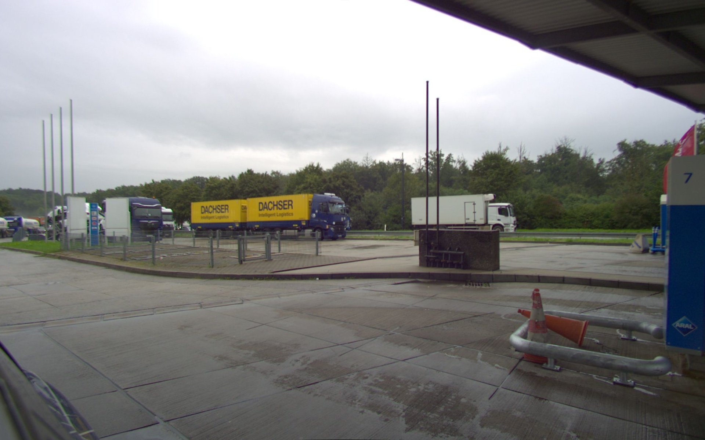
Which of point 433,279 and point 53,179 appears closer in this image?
point 433,279

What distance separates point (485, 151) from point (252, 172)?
130ft

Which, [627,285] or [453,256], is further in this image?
[453,256]

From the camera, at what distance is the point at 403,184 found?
48024 millimetres

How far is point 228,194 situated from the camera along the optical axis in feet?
201

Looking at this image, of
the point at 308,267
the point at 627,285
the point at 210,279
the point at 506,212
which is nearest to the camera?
the point at 627,285

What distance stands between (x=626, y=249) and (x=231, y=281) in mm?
19222

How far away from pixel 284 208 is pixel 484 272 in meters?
25.6

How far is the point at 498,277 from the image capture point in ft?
29.4

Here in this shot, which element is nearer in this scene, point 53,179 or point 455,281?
point 455,281

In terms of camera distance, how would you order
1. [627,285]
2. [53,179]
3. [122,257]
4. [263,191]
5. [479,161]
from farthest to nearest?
[263,191] → [479,161] → [53,179] → [122,257] → [627,285]

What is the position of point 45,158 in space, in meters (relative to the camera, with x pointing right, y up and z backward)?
(-24.70, 4.77, -29.98)

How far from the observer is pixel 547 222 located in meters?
40.8

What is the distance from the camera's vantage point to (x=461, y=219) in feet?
119

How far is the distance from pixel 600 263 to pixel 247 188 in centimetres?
5451

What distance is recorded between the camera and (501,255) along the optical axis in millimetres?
9928

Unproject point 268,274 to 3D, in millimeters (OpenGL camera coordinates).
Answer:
(-2119, -1447, -9847)

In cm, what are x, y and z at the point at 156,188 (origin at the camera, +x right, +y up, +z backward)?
(-3889, 605, -7493)

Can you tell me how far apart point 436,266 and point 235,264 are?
6262 millimetres

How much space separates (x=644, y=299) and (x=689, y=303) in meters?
0.60

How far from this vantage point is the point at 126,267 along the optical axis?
40.0 ft

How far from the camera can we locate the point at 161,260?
13.7 meters

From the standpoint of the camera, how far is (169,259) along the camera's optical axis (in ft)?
46.2
